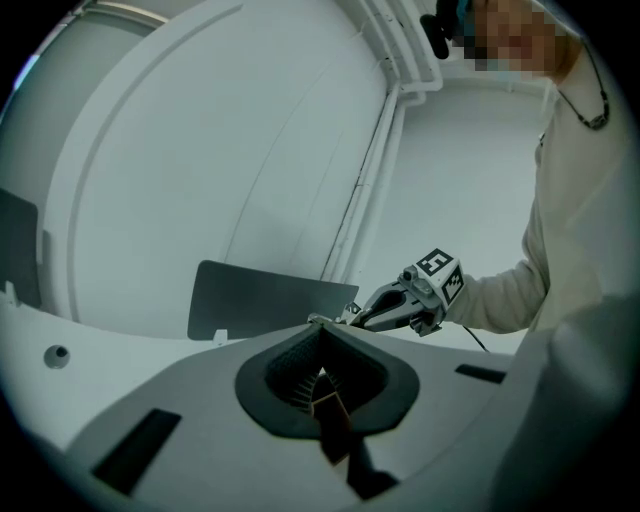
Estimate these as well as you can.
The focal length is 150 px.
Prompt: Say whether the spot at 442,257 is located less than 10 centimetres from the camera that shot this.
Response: Nope

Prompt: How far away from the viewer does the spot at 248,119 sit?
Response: Approx. 35.8 centimetres

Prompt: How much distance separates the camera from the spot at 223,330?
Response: Approx. 36.6 centimetres

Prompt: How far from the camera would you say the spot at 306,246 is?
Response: Approx. 68.7 centimetres

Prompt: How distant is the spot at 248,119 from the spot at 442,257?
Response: Approx. 62.7 centimetres

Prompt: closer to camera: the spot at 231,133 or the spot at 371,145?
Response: The spot at 231,133

